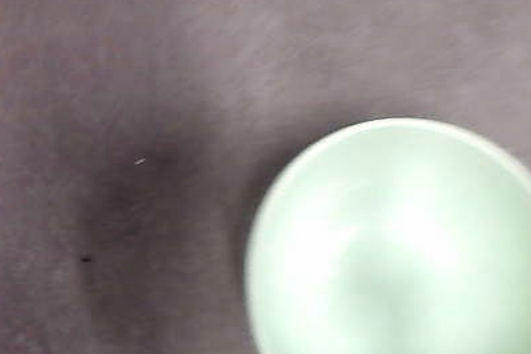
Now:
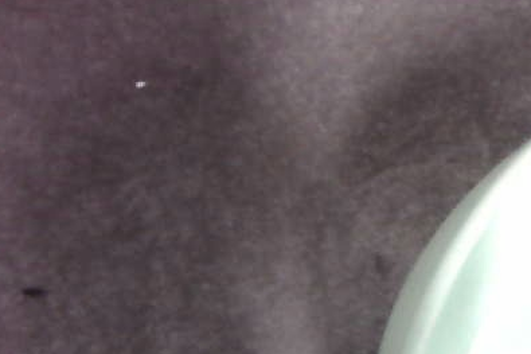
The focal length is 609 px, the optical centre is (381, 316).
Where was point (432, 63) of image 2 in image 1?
[293, 145]
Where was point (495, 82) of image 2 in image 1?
hidden
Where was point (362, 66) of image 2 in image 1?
[255, 148]
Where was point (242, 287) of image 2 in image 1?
[195, 257]
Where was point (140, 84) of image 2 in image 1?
[140, 160]
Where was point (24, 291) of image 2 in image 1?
[81, 259]
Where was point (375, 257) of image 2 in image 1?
hidden
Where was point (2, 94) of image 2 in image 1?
[73, 167]
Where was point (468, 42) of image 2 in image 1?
[312, 134]
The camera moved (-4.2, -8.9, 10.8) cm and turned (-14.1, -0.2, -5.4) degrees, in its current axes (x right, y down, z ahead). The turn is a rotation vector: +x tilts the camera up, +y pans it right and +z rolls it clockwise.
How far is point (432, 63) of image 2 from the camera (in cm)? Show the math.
Same point in image 1: (293, 145)
Lens distortion: small
Without the rotation = (293, 145) rotated by (14.1, 0.2, 5.4) degrees = (311, -41)
Disparity in x = 311 - 432 = -121 px
Pixels from centre = 311 - 381 = -70 px
Depth = (focal length * move right - pixels from centre * move ahead) / disparity = (609 * (-4.2) - (-70) * 10.8) / (-121) = (-2557.8 - (-756)) / (-121) = -1801.8 / (-121) = 14.9 cm
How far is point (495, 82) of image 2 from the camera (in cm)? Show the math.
Same point in image 1: hidden, so can't triangulate
Estimated depth ~ 15.4 cm
